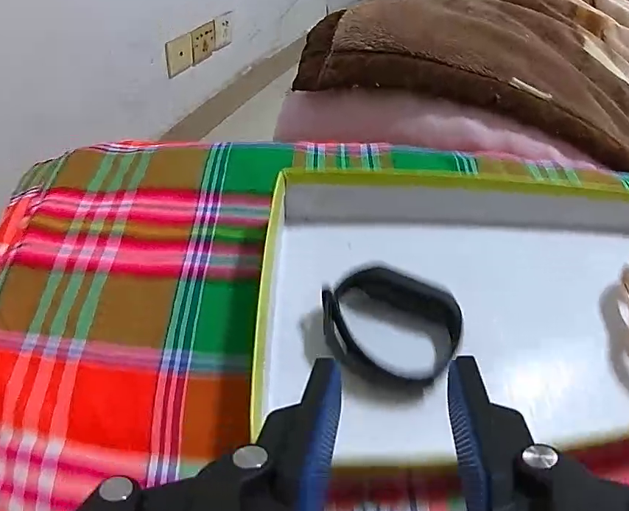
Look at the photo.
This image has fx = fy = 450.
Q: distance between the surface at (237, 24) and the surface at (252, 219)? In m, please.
1.077 metres

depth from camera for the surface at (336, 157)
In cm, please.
29.7 centimetres

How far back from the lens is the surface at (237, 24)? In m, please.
1.127 metres

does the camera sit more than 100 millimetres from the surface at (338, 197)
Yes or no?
yes

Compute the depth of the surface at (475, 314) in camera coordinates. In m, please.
0.216 metres

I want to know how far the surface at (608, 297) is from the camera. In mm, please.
218 millimetres

